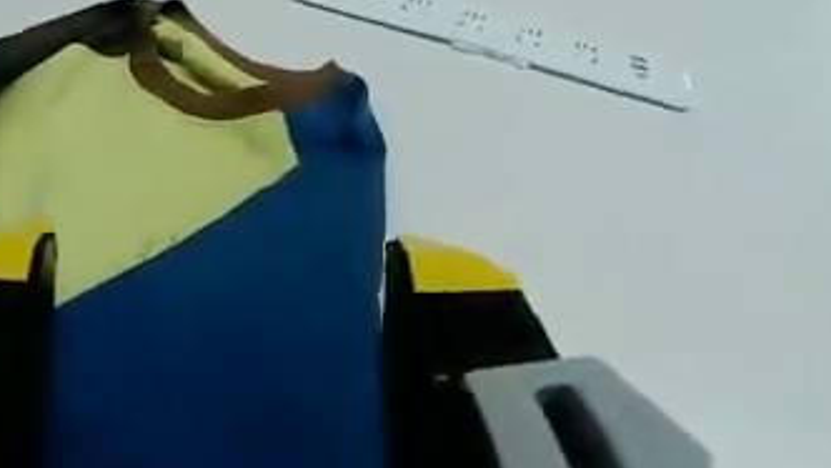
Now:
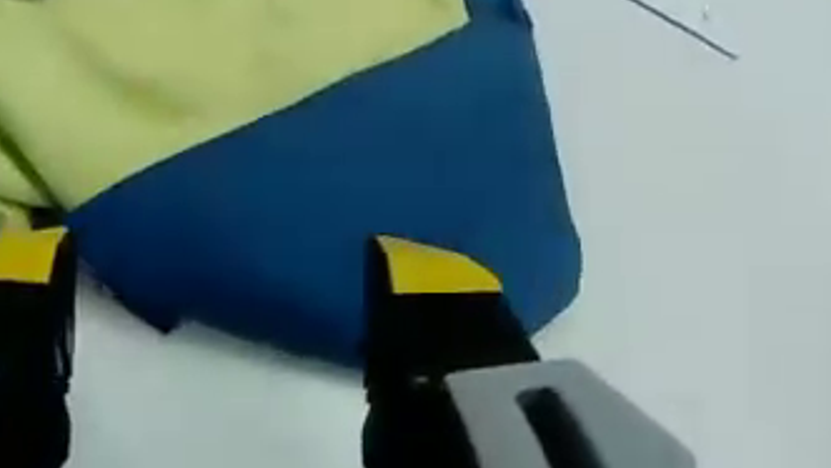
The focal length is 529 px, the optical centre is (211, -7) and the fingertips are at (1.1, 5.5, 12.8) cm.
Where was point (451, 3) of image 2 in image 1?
[275, 142]
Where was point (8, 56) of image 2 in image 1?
out of view
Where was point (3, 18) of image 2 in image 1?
out of view
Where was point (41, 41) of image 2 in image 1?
out of view
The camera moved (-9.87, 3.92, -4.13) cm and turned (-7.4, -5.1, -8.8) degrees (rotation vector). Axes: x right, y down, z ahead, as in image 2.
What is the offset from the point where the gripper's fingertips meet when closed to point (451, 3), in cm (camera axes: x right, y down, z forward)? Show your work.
Same point in image 1: (275, 142)
Lens distortion: too large to triangulate
Depth by eye ~ 29.1 cm
Right of the camera ~ 14.3 cm
Down from the camera ~ 0.6 cm
Offset = (right, down, depth) - fingertips = (14.3, 0.6, 29.1) - (1.1, 5.5, 12.8) = (13.2, -4.9, 16.3) cm
Between the fingers? no
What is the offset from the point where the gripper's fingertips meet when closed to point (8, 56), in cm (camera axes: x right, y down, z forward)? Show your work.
Same point in image 1: out of view, so can't triangulate
Depth by eye ~ 19.5 cm
Right of the camera ~ -7.9 cm
Down from the camera ~ 2.5 cm
Offset = (right, down, depth) - fingertips = (-7.9, 2.5, 19.5) - (1.1, 5.5, 12.8) = (-9.0, -3.0, 6.7) cm
Between the fingers? no
